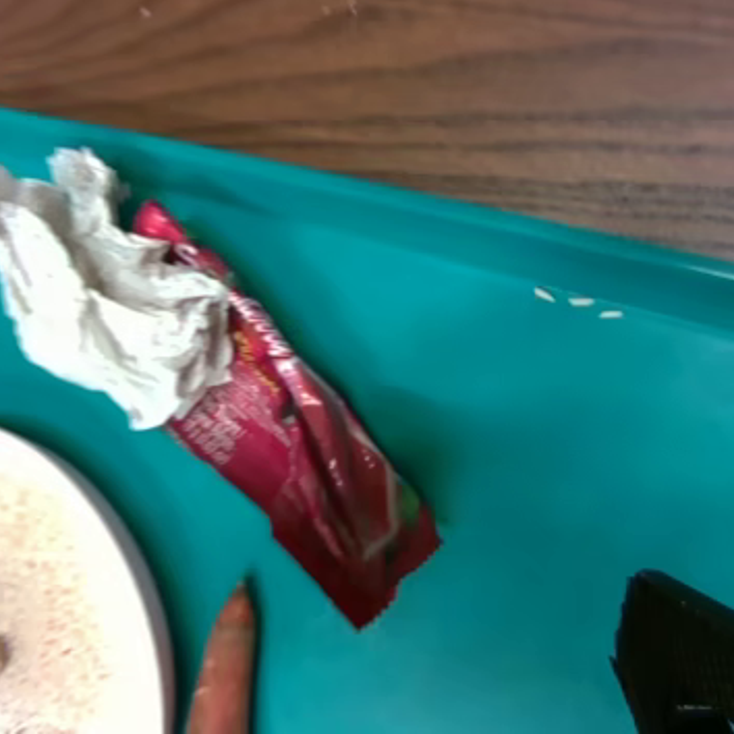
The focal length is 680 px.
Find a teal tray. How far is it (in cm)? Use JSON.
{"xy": [710, 440], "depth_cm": 17.6}
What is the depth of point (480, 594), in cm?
19.9
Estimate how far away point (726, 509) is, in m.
0.174
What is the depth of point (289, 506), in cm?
19.8
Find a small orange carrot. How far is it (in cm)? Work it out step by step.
Location: (222, 699)
Opposite edges: (204, 658), (253, 662)
Span in the image = √((253 - 204)² + (662 - 658)²) = 49 px
Real span ≈ 1.6 cm
Distance from the camera = focal length × real span / span in the image = 680 × 1.6 / 49 = 22.2 cm
